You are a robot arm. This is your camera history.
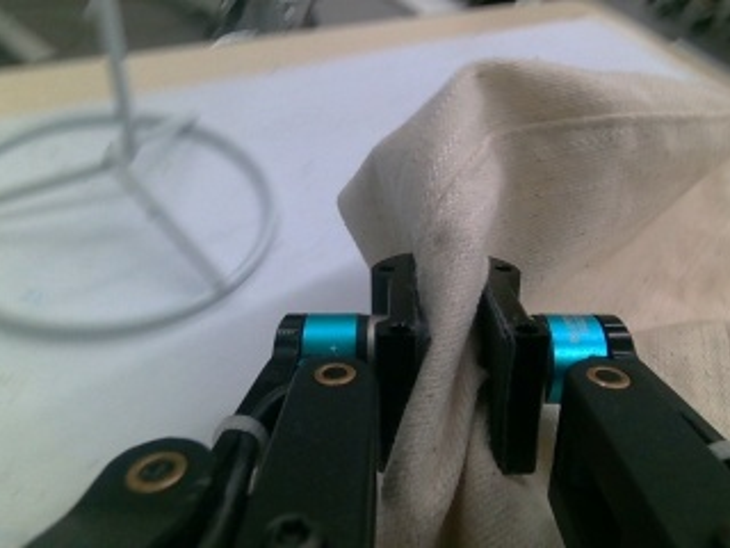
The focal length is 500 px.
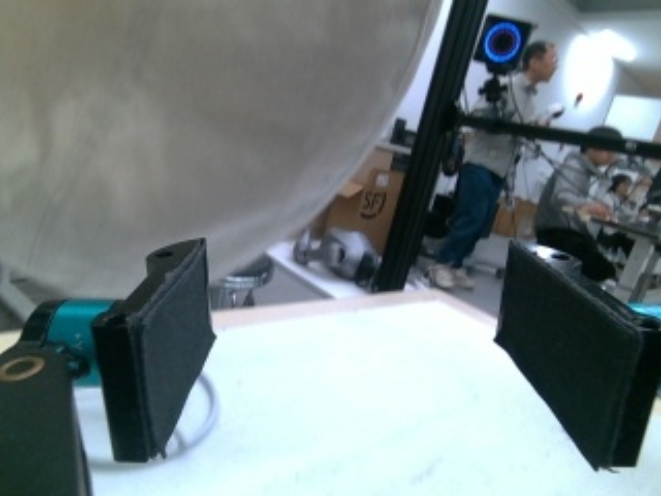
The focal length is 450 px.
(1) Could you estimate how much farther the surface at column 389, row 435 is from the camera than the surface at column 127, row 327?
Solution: 12.1 inches.
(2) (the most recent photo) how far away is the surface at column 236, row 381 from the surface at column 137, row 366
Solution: 13.6 inches.
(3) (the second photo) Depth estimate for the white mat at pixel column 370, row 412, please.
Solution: 15.6 inches.
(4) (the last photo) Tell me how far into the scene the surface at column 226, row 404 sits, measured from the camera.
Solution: 14.1 inches.
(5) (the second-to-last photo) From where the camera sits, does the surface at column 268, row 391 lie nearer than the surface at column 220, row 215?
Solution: Yes.
